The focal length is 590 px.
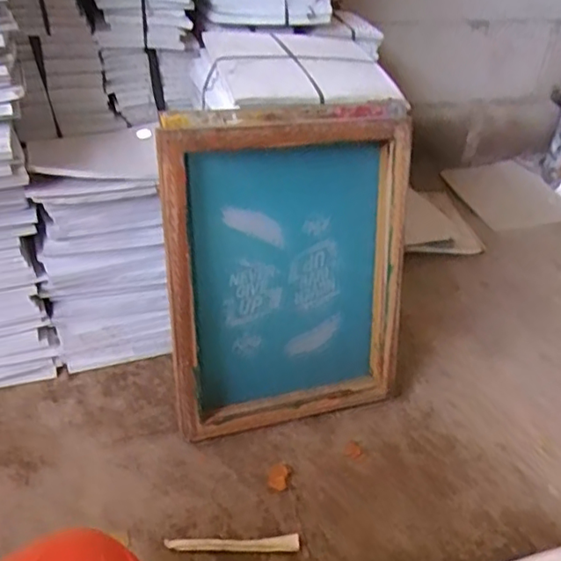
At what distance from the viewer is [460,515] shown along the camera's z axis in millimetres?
815

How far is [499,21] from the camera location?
132.2 cm

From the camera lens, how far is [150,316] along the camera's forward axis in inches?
38.50

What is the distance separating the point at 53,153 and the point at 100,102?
0.104m

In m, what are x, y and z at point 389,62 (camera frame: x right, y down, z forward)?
(0.241, -0.479, 1.301)

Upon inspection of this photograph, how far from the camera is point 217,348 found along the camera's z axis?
861 millimetres

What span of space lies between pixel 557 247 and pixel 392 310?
63.3 centimetres

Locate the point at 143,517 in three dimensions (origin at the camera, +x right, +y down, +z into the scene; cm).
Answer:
(-17.9, 31.0, 77.4)

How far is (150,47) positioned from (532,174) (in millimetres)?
1066

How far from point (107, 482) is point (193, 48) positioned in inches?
25.11

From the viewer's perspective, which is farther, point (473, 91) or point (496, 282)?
point (473, 91)

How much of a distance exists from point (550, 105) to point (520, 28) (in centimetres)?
22.5

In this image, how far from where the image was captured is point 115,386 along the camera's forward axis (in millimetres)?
935

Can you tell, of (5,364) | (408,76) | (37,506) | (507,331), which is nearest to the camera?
(37,506)

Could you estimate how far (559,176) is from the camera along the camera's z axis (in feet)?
4.868

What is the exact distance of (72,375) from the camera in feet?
3.087

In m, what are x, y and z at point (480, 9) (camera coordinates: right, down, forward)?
(0.434, -0.589, 1.284)

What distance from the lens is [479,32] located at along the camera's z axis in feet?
4.353

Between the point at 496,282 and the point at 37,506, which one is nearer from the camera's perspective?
the point at 37,506

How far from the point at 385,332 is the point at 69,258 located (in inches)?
19.37

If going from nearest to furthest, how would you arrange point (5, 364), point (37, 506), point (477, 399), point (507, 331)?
1. point (37, 506)
2. point (5, 364)
3. point (477, 399)
4. point (507, 331)

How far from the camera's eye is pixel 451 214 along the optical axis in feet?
4.288

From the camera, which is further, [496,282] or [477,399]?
[496,282]
